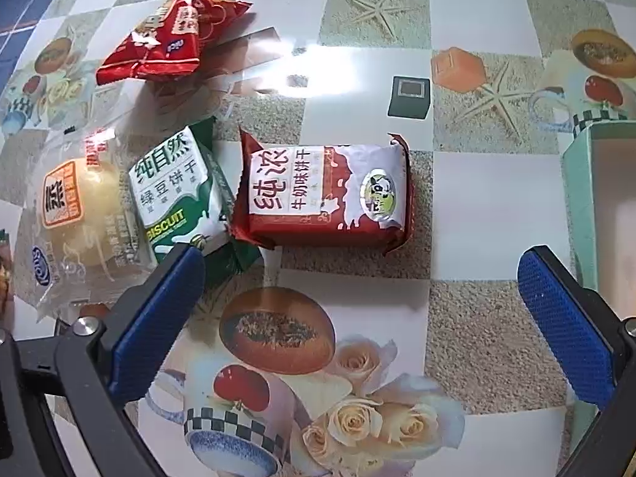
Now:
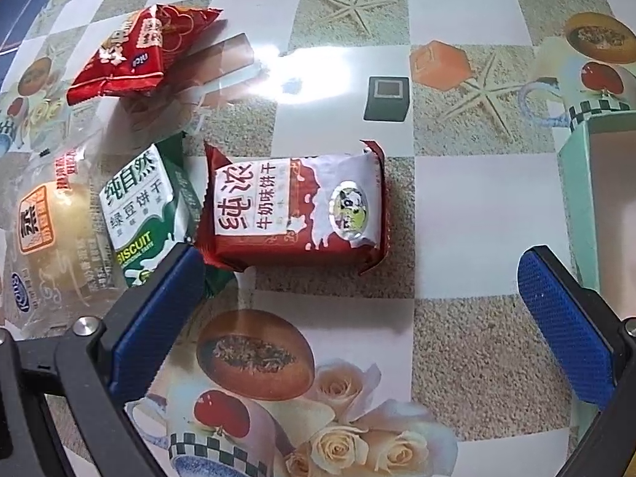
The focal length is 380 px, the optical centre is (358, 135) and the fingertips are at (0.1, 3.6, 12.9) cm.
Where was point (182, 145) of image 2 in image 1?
[212, 129]
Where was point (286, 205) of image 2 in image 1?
[320, 188]
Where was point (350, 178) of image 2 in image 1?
[380, 166]
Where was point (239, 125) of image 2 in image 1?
[269, 113]
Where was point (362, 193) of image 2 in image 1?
[391, 180]
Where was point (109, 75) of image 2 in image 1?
[142, 58]
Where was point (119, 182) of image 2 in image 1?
[150, 162]
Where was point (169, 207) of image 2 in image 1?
[204, 187]
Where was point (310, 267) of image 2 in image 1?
[335, 247]
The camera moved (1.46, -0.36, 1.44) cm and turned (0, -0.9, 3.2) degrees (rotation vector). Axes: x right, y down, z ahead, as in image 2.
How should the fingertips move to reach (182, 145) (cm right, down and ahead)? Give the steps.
In image 1: (212, 129)
Lens distortion: too large to triangulate
Depth by eye: about 17.4 cm
Right of the camera: about -8.7 cm
Down from the camera: about 0.5 cm
From the fingertips = (right, down, depth) - fingertips = (-8.7, 0.5, 17.4) - (0.1, 3.6, 12.9) = (-8.8, -3.1, 4.5) cm
Between the fingers? no
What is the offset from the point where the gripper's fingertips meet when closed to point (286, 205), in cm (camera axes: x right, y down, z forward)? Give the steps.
In image 1: (320, 188)
Lens distortion: small
Corrected for the turn = (320, 188) rotated by (0, 0.9, -3.2) degrees = (329, 190)
Parallax in x = 329 - 286 = 43 px
Pixels from centre = 329 - 358 = -29 px
Depth = (focal length * move right - pixels from centre * move ahead) / parallax = (380 * 1.46 - (-29) * 1.44) / 43 = (554.8 - (-41.76)) / 43 = 596.56 / 43 = 13.9 cm
Right of the camera = (x - centre x) * depth / focal length = (286 - 358) * 13.9 / 380 = -2.6 cm
Down from the camera = (y - centre y) * depth / focal length = (205 - 135) * 13.9 / 380 = 2.6 cm
From the fingertips = (right, down, depth) - fingertips = (-2.6, 2.6, 13.9) - (0.1, 3.6, 12.9) = (-2.7, -1.0, 1.0) cm
Between the fingers? maybe
